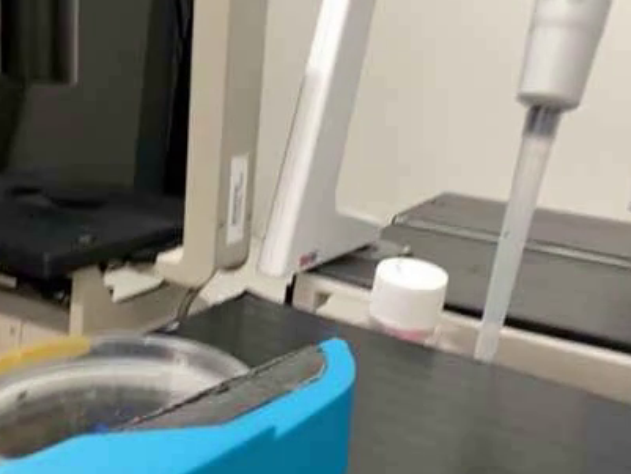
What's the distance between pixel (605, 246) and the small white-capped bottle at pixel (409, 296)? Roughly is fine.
391mm

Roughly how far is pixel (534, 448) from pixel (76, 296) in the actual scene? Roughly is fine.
270mm

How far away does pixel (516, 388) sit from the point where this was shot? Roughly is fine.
313mm

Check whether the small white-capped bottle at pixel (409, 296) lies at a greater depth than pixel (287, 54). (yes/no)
no

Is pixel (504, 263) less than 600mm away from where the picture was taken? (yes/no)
yes

